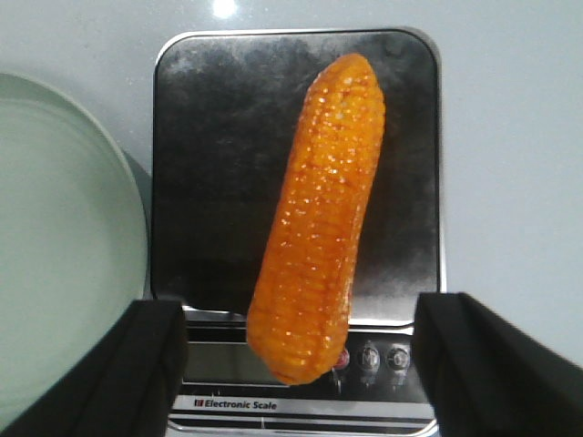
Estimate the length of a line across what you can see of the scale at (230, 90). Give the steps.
Actual size ≈ 13.4 cm
Edge pixels: (152, 232), (439, 232)
Apparent size = 439 − 152 = 287 px
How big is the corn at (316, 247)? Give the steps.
Actual size ≈ 13.1 cm
Edge pixels: (282, 381), (366, 61)
Apparent size = √((366 − 282)² + (381 − 61)²) = 331 px
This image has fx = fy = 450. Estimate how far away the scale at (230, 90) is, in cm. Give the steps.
Depth = focal length × actual size ÷ apparent size = 450 × 13.4 ÷ 287 = 21.0 cm
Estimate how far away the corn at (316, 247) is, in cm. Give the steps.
Depth = focal length × actual size ÷ apparent size = 450 × 13.1 ÷ 331 = 17.8 cm
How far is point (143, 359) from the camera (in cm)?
8.7
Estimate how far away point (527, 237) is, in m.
0.239
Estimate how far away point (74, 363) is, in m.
0.246
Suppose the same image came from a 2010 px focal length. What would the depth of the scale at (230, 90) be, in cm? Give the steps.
Depth = focal length × actual size ÷ apparent size = 2010 × 13.4 ÷ 287 = 93.8 cm
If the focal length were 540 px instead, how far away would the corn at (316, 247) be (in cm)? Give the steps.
Depth = focal length × actual size ÷ apparent size = 540 × 13.1 ÷ 331 = 21.4 cm
